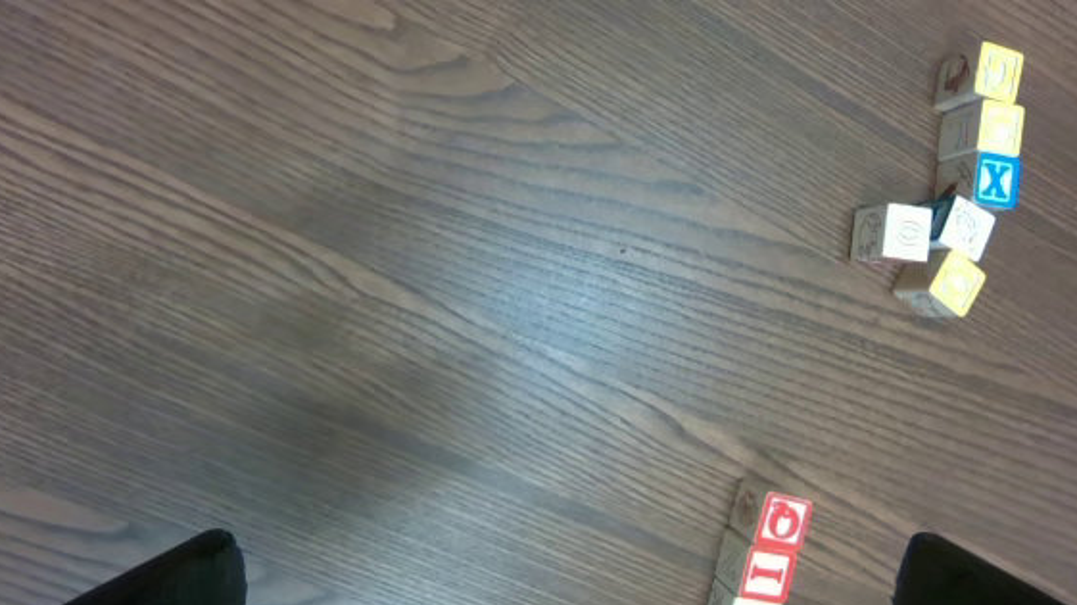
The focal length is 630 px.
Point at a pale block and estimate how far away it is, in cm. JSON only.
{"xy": [978, 75], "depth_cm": 35.7}
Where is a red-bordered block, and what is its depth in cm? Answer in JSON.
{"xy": [786, 509], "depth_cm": 34.5}
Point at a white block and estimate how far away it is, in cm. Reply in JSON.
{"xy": [893, 223], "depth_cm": 35.0}
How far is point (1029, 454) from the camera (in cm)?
41.8
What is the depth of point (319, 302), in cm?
31.4
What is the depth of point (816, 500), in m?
0.384
